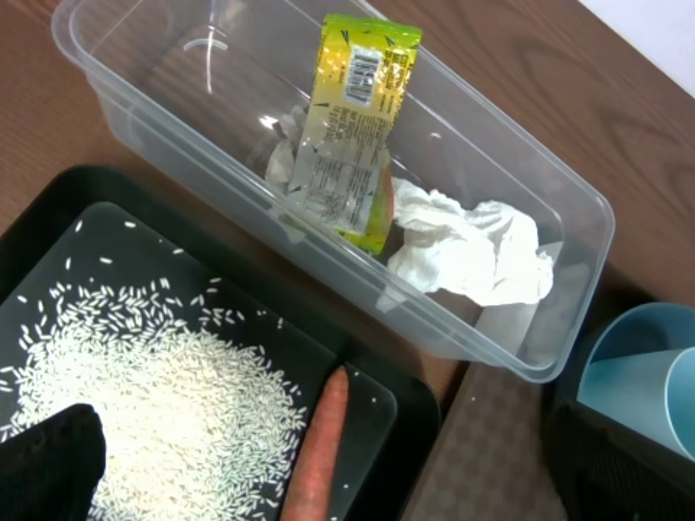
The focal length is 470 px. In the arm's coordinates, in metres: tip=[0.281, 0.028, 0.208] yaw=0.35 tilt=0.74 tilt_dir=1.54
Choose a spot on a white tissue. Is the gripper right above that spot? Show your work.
White tissue: at (466, 253)
Going straight down, the gripper lands at: (208, 383)
Gap right in the picture ≈ 0.153 m
Gap up in the picture ≈ 0.083 m
Picture right, in the arm's axes = (cos(yaw), sin(yaw)) = (cos(0.35), sin(0.35)) = (0.939, 0.343)
Picture up, in the arm's axes = (-sin(yaw), cos(yaw)) = (-0.343, 0.939)
Move = gap right × picture right + gap up × picture up = 0.153 × (0.939, 0.343) + 0.083 × (-0.343, 0.939) = (0.115, 0.130) m
Target = tip + move = (0.281, 0.028) + (0.115, 0.130) = (0.396, 0.158) m
Length of the move = √(0.115² + 0.130²) = 0.174 m
Lined up (within 0.02 m)? 0.174 ≥ 0.02, so no
